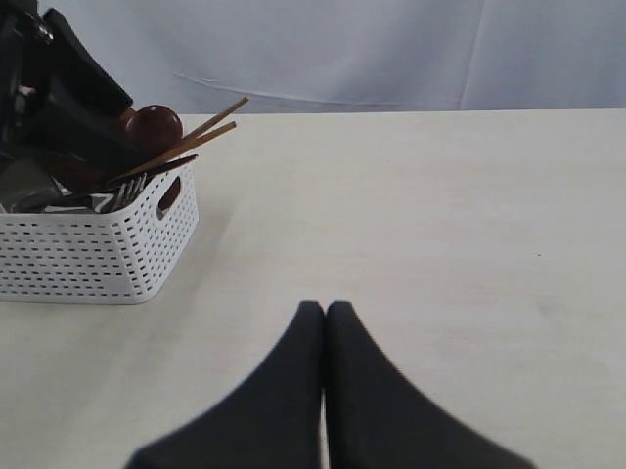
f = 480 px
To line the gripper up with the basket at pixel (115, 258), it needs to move 143 millimeters to the left.
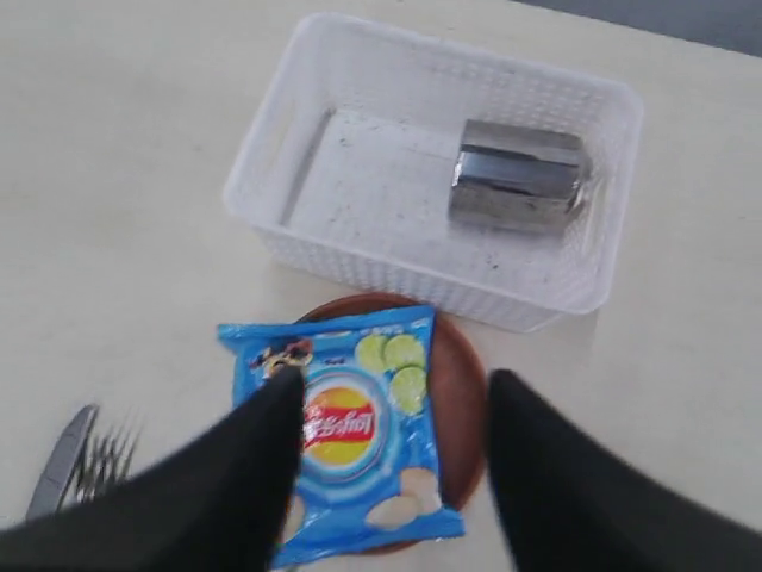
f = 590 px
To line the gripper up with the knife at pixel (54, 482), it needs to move 194 millimeters to the left.
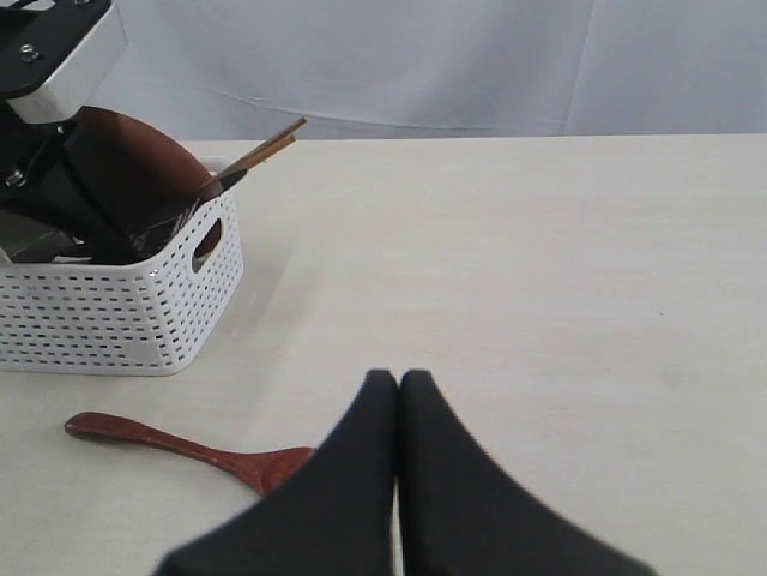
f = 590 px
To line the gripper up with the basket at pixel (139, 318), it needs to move 144 millimeters to the left.
